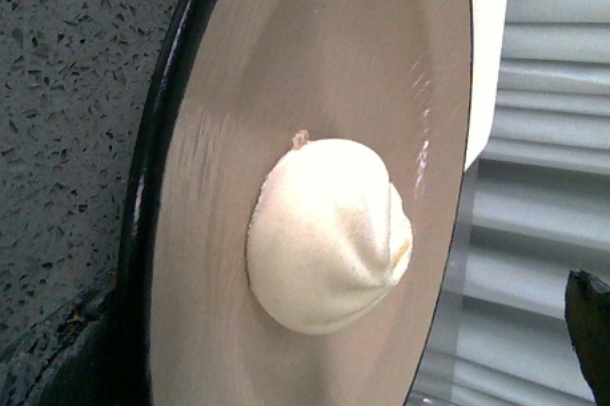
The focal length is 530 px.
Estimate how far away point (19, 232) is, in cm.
11.2
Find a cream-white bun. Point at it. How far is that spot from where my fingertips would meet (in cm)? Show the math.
Where the fingertips would meet: pixel (337, 286), depth ≈ 10.0 cm
Cream-white bun: pixel (329, 244), depth ≈ 13.5 cm
Ahead = object depth − fingertip depth = 13.5 − 10.0 = 3.5 cm
Right of the fingertips ≈ 0.1 cm
Down from the fingertips ≈ -0.3 cm
Total distance = √(ahead² + right² + down²) = √(3.5² + 0.1² + (-0.3)²) = 3.5 cm
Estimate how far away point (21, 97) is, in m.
0.11
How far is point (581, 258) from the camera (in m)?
0.59
